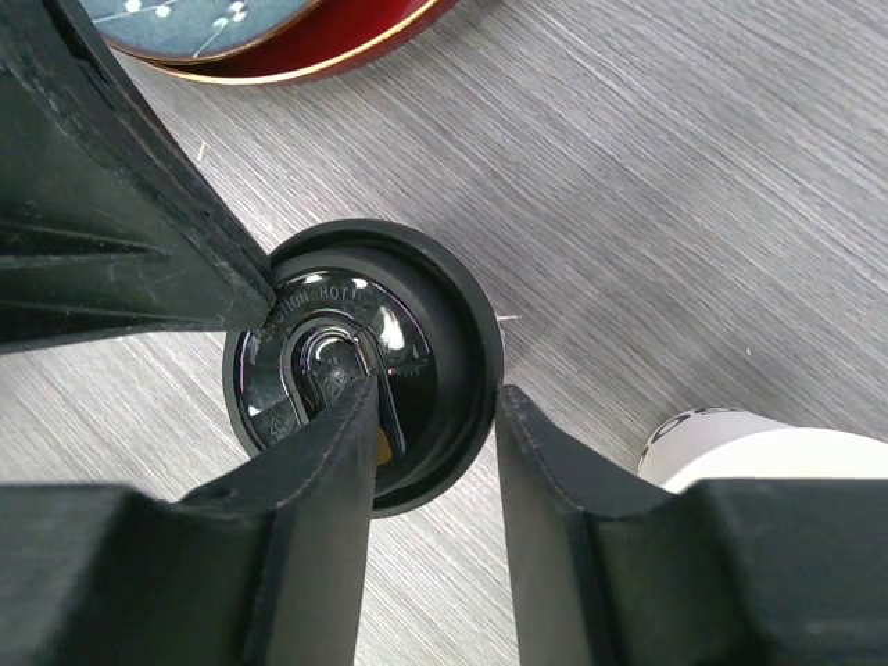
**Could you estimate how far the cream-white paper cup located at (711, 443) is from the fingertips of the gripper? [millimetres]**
76 millimetres.

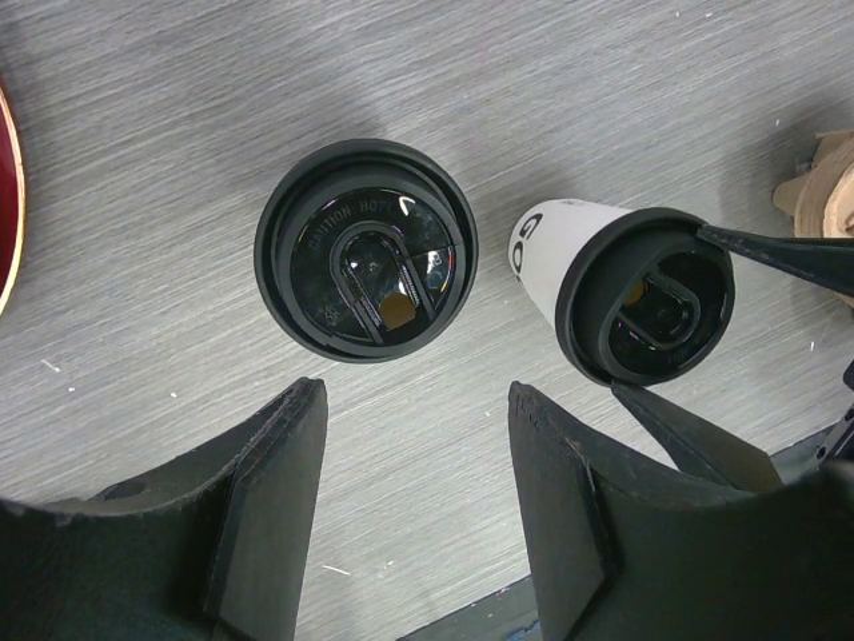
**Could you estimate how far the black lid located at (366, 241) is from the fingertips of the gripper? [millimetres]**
69 millimetres.

